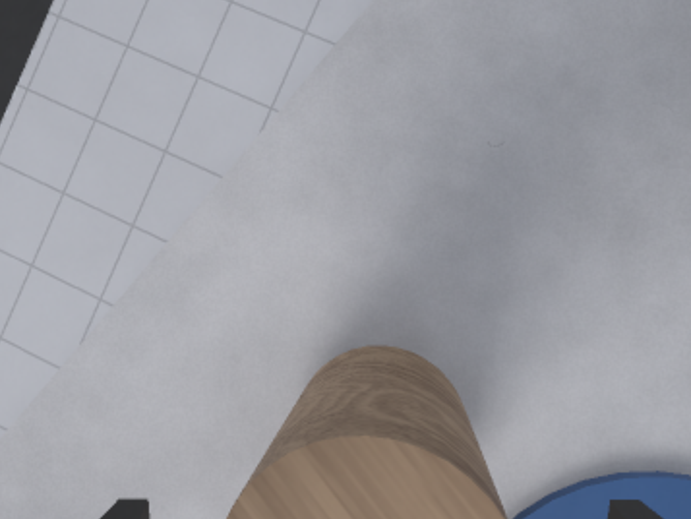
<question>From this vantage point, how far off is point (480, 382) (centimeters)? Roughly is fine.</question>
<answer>around 17 centimeters</answer>
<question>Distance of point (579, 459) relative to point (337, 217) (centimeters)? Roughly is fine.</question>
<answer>around 9 centimeters</answer>
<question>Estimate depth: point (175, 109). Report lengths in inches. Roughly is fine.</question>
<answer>around 7 inches</answer>
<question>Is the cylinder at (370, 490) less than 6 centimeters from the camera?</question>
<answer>nope</answer>
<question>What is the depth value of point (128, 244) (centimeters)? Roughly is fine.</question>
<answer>around 18 centimeters</answer>
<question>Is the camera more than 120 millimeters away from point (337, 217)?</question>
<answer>yep</answer>
